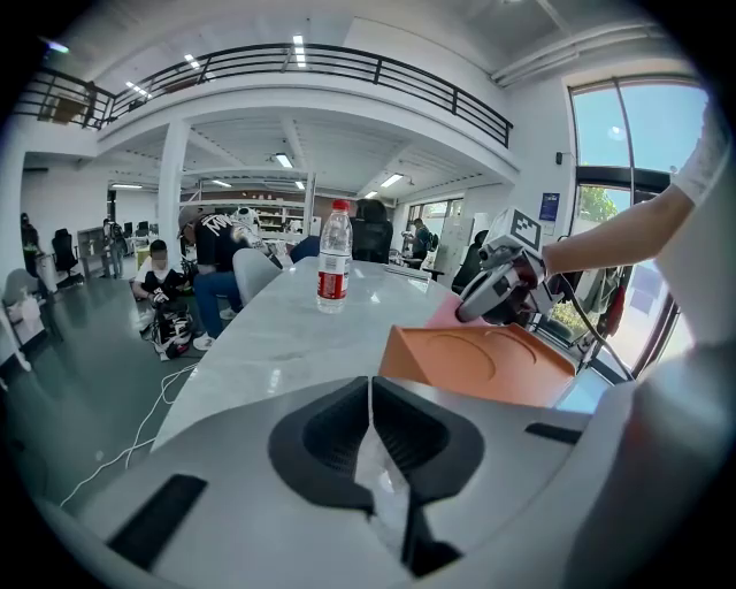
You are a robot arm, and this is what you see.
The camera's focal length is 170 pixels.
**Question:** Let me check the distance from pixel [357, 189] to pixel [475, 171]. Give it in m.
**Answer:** 3.74 m

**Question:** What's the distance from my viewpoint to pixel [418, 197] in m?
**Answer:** 4.85 m

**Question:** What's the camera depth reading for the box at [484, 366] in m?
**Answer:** 0.16 m

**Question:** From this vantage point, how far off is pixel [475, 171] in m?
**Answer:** 2.83 m

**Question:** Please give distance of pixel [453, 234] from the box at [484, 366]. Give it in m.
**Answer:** 3.87 m

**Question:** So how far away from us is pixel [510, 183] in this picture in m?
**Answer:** 2.31 m

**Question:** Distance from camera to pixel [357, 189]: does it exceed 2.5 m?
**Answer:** yes

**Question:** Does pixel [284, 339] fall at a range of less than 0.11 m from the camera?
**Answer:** no

